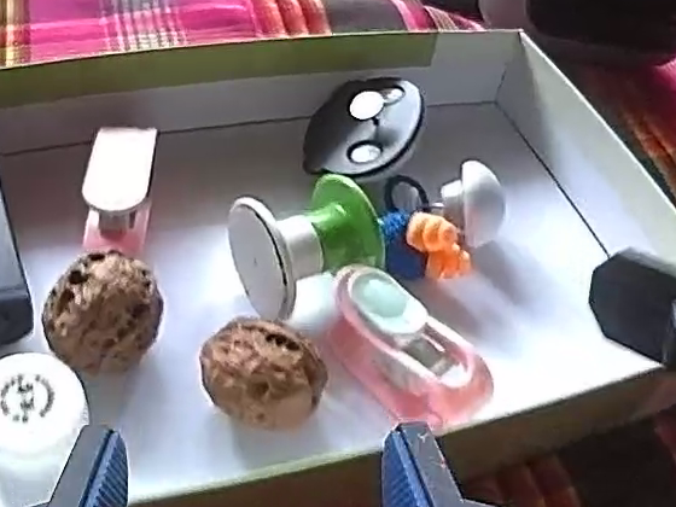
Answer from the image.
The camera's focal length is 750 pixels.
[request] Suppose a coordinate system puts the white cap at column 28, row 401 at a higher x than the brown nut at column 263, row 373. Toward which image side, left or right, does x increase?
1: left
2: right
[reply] 1
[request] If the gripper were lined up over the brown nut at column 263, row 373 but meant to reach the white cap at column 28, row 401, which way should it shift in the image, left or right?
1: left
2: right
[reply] 1
